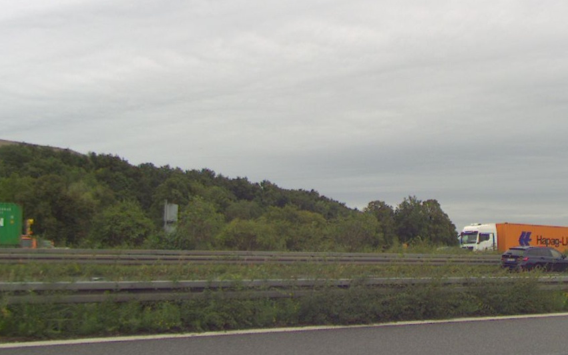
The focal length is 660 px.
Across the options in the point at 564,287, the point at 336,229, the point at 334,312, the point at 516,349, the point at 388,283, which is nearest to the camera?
the point at 516,349

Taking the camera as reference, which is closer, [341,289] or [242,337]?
[242,337]

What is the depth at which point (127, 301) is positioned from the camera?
992 cm

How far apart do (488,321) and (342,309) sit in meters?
2.63

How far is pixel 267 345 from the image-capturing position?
847 cm

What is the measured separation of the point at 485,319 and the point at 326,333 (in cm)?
362

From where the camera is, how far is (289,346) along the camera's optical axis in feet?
27.6

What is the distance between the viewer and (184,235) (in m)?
30.3

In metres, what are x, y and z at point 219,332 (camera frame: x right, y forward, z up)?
(-0.96, 9.81, -2.24)

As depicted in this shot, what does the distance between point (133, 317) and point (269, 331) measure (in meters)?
1.98

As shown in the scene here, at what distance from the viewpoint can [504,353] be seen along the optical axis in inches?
317

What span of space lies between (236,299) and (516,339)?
4343mm

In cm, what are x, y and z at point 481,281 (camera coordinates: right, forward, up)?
(411, 1324, -208)

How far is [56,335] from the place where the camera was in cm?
913

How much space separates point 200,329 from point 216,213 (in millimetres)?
21550

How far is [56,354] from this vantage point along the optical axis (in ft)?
25.7

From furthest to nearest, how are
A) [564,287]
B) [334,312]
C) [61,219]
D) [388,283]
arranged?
[61,219] → [564,287] → [388,283] → [334,312]

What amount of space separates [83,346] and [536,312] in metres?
8.74

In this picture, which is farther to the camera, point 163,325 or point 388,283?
point 388,283

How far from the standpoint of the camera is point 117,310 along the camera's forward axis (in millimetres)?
9934

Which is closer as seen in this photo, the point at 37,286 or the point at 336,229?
the point at 37,286

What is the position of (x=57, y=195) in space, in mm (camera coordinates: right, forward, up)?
(-24997, 75772, -2138)

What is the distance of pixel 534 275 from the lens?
1397 centimetres
